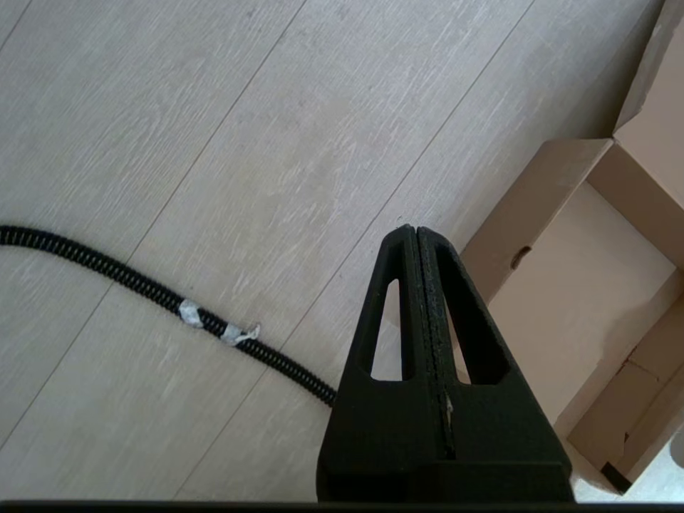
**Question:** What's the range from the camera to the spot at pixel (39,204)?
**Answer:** 507 millimeters, roughly.

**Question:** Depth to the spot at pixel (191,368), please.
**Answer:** Its depth is about 569 millimeters.

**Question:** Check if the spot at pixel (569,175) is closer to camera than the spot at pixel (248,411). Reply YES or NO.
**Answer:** YES

